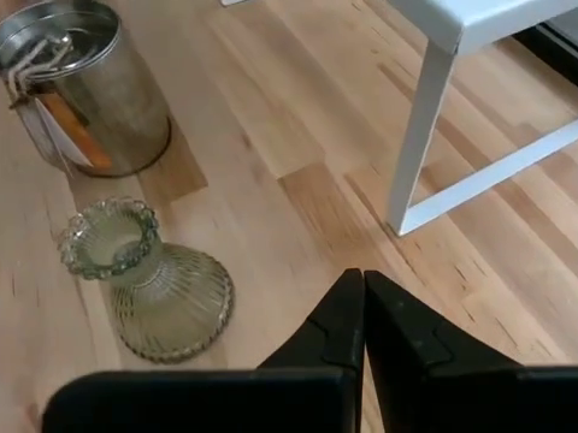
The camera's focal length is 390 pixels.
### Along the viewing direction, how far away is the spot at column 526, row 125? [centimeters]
29.9

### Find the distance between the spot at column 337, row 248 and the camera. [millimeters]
258

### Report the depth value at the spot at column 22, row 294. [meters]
0.259

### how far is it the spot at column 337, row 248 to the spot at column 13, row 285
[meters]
0.206

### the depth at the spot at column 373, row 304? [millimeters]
83

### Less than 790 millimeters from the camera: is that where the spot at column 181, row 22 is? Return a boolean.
True

